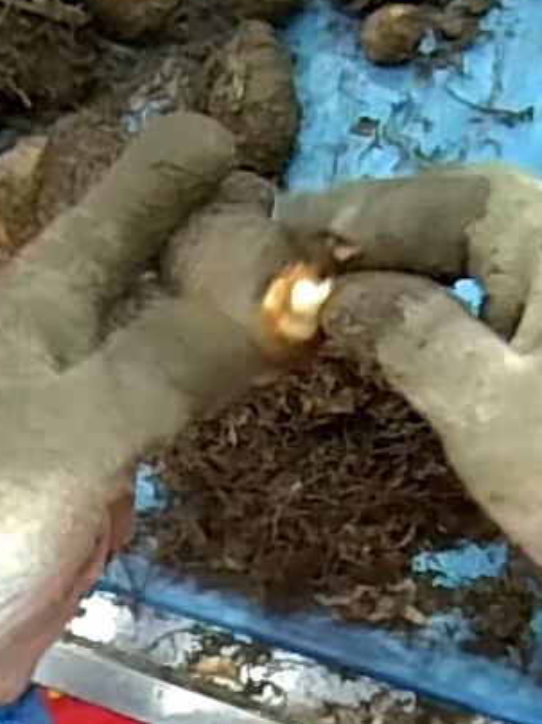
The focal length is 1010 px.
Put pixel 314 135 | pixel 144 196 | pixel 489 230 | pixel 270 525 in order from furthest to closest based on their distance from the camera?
pixel 314 135
pixel 270 525
pixel 144 196
pixel 489 230

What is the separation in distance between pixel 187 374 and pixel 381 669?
0.22 m

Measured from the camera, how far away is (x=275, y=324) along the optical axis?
272 mm

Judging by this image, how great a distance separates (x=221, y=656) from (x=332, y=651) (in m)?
0.05

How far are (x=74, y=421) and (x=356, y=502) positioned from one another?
0.19 meters

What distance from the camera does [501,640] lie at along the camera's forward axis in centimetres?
42.9

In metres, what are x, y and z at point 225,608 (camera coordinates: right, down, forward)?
(-0.020, 0.108, 0.441)

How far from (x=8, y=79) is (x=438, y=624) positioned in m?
0.30

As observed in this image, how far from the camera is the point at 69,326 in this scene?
28.4 centimetres

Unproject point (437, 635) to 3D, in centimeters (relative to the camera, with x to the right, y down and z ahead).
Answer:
(7.3, 12.1, 43.4)

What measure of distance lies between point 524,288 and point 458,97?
0.846ft

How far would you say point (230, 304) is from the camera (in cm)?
27.5

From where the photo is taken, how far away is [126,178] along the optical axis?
0.930ft

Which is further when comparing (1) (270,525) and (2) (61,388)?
(1) (270,525)

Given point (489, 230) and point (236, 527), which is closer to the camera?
point (489, 230)

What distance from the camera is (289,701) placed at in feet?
1.42

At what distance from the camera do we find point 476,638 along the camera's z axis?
0.43 metres

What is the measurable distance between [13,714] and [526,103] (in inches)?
13.71

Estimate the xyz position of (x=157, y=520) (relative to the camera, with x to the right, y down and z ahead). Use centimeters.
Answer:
(-5.0, 7.0, 45.0)

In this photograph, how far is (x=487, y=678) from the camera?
42.7cm

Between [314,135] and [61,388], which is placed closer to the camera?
[61,388]

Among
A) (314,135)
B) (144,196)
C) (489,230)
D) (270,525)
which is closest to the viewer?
(489,230)

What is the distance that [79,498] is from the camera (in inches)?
10.28
